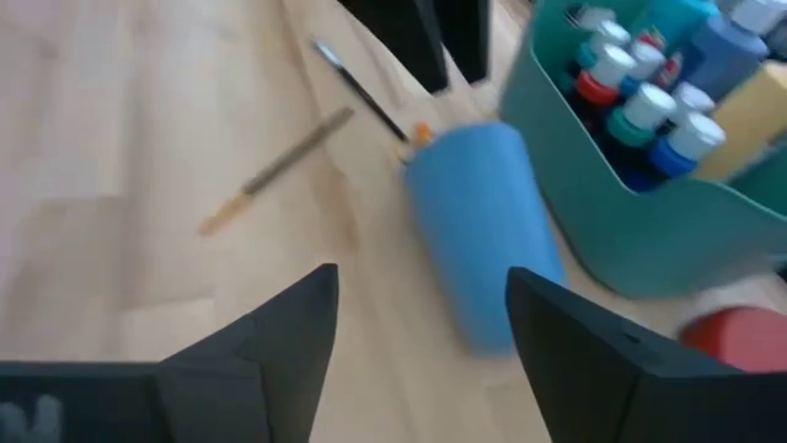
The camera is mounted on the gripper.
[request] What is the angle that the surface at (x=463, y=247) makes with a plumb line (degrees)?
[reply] 30
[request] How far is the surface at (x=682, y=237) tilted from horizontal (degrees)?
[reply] 83
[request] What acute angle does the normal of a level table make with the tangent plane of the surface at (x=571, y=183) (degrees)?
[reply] 9
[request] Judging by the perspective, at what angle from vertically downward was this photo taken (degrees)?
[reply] 40
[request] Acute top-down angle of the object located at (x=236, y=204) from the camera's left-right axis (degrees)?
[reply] 61
